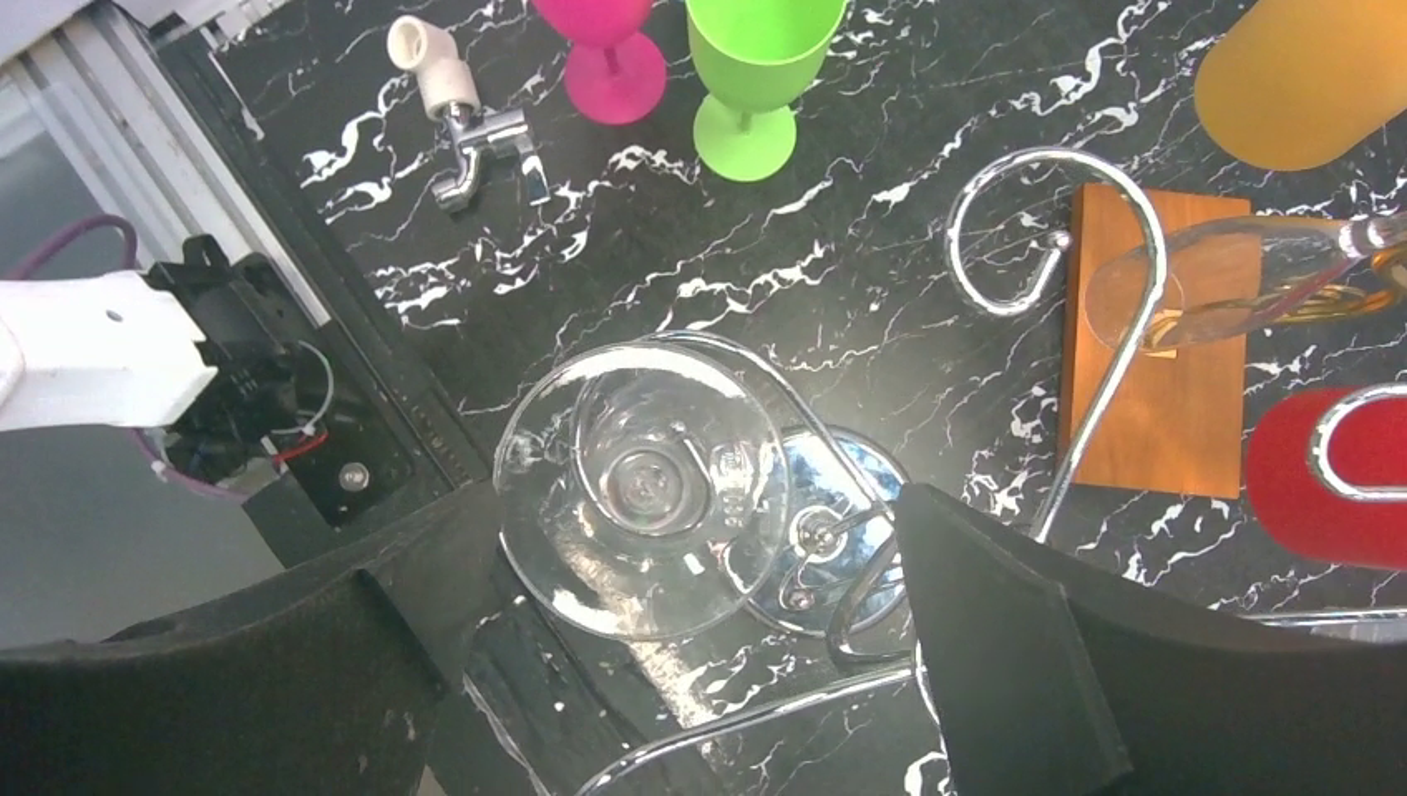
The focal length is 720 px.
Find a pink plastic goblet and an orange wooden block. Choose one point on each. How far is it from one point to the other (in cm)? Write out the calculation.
Pink plastic goblet: at (613, 78), depth ~ 51.7 cm
Orange wooden block: at (1165, 448), depth ~ 48.9 cm
Gap across the image ~ 46.5 cm
Depth gap = 51.7 - 48.9 = 2.8 cm
Straight-line distance = sqrt(gap across the image**2 + depth gap**2) = sqrt(46.5**2 + 2.8**2) = 46.6 cm
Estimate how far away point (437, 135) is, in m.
0.522
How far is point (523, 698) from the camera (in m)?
0.492
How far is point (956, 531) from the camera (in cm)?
11.3
